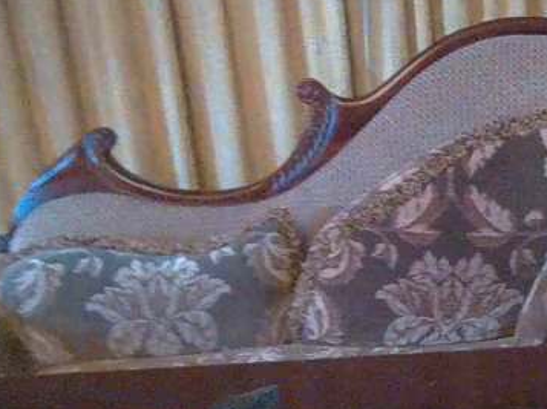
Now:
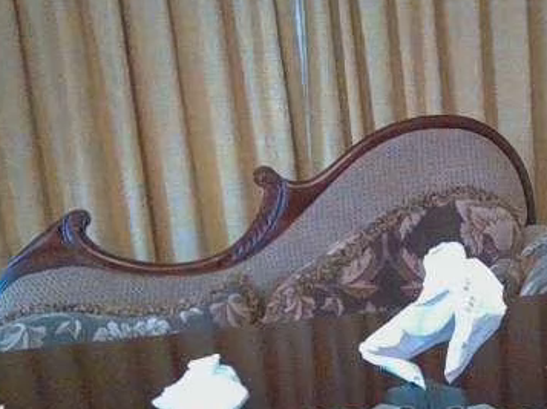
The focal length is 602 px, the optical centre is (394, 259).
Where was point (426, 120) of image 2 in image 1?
[507, 23]
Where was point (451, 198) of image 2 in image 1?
[535, 125]
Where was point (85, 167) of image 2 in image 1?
[118, 76]
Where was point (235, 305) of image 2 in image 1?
[272, 246]
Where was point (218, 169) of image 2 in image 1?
[263, 79]
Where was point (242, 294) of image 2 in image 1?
[282, 233]
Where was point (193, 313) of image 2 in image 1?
[226, 253]
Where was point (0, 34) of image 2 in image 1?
out of view
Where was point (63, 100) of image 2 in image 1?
out of view
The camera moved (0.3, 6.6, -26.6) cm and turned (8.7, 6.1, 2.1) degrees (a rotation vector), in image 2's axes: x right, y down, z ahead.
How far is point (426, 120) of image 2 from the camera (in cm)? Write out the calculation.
Same point in image 1: (507, 23)
Lens distortion: small
With the camera's turn undone = (507, 23) rotated by (-8.7, -6.1, -2.1) degrees = (431, 123)
Shift in x = 431 − 426 = 5 px, too small to triangulate
Depth by eye ≈ 183.3 cm
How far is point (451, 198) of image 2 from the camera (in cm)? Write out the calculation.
Same point in image 1: (535, 125)
Lens distortion: small
With the camera's turn undone = (535, 125) rotated by (-8.7, -6.1, -2.1) degrees = (463, 216)
Shift in y = 216 − 198 = 18 px
Pixels from centre = 216 − 259 = -43 px
Depth = (focal length × move down − pixels from centre × move ahead) ÷ shift = (602 × 6.6 − (-43) × (-26.6)) ÷ 18 = (3973.2 − 1143.8) ÷ 18 = 2829.4 ÷ 18 = 157.2 cm
